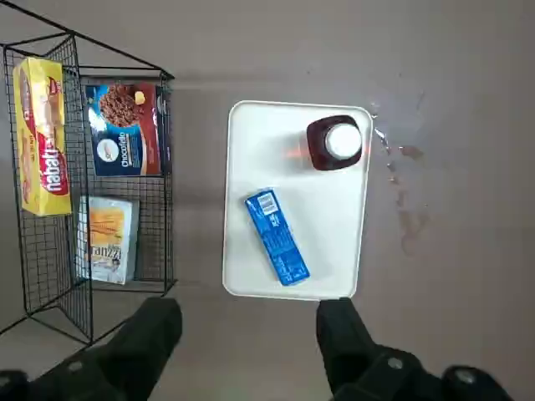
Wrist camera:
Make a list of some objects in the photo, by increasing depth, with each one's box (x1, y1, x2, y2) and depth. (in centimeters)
brown bottle: [307, 115, 362, 170]; 36.6 cm
yellow snack package: [13, 58, 72, 216]; 39.6 cm
blue snack package: [85, 83, 163, 176]; 55.0 cm
blue snack package: [245, 190, 310, 286]; 56.5 cm
white tray: [222, 101, 373, 300]; 61.0 cm
black wire basket: [0, 1, 176, 346]; 65.0 cm

